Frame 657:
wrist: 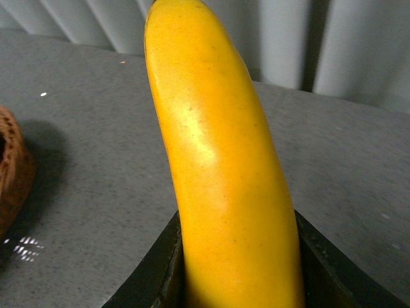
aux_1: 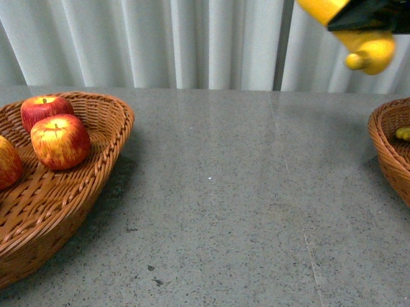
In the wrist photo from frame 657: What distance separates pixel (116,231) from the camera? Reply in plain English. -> The distance between the camera and pixel (116,231) comes out to 30.0 centimeters.
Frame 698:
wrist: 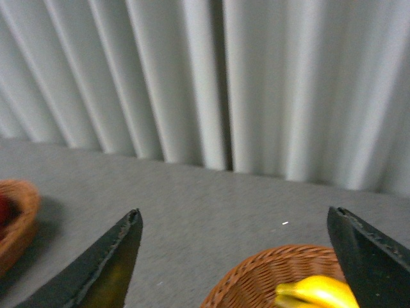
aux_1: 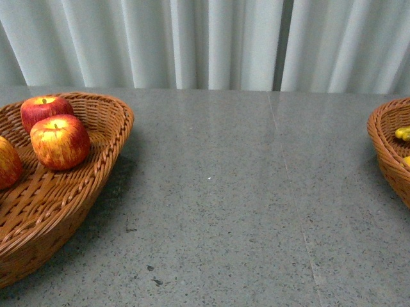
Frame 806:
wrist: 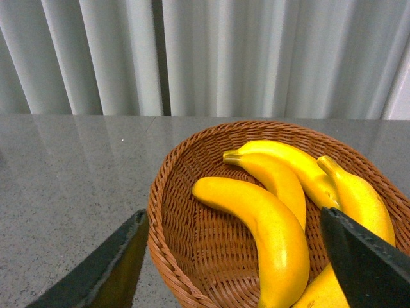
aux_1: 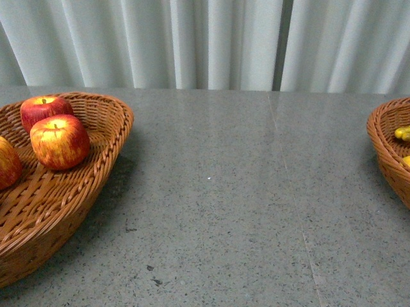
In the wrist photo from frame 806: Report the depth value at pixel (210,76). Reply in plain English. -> The range from the camera to pixel (210,76) is 61.4 centimeters.
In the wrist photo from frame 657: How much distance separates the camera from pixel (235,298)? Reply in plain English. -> Measured from the camera, pixel (235,298) is 6.6 centimeters away.
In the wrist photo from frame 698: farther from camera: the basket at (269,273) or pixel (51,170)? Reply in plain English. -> Between the basket at (269,273) and pixel (51,170), the greater distance from the camera belongs to pixel (51,170).
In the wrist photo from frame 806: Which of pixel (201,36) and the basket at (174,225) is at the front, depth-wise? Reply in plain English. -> When pixel (201,36) and the basket at (174,225) are compared by distance to the camera, the closer is the basket at (174,225).
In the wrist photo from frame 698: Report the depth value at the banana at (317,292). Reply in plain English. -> From where the picture was taken, the banana at (317,292) is about 29.5 centimeters away.
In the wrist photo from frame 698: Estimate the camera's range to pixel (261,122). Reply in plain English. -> The estimated depth of pixel (261,122) from the camera is 49.8 centimeters.
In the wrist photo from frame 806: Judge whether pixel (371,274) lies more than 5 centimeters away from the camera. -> Yes
